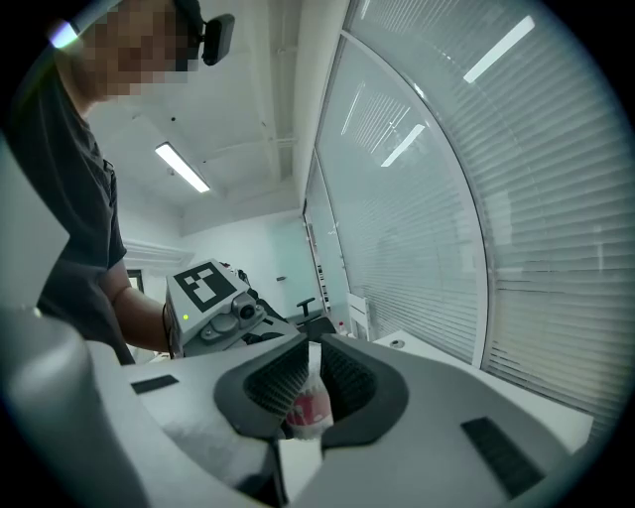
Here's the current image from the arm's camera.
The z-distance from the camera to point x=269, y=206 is 333 centimeters.
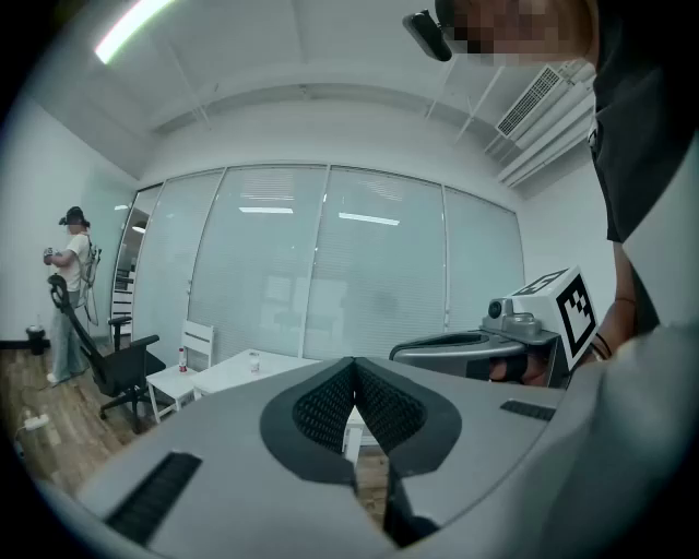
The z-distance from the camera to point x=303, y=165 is 128 centimeters.
